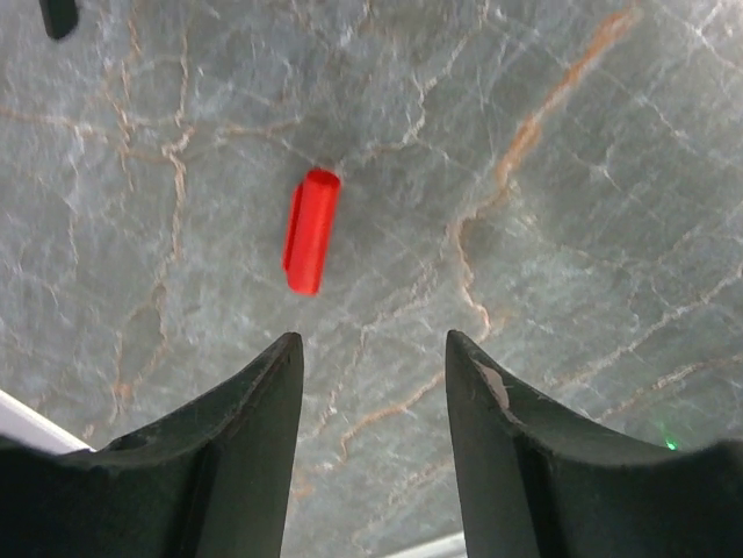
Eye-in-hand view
1. Could you estimate how far the red marker is from the camera (cm)?
15.4 centimeters, roughly.
2. Ignore everything else; how wide is the red marker (cm)?
It's about 1.4 centimeters across.
